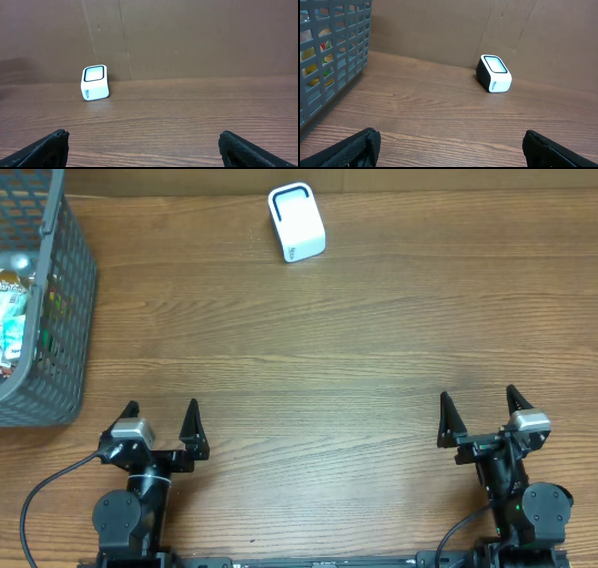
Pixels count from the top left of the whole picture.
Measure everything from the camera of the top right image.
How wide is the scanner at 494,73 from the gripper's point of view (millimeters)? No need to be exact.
116 mm

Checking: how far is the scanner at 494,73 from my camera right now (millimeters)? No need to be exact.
485 mm

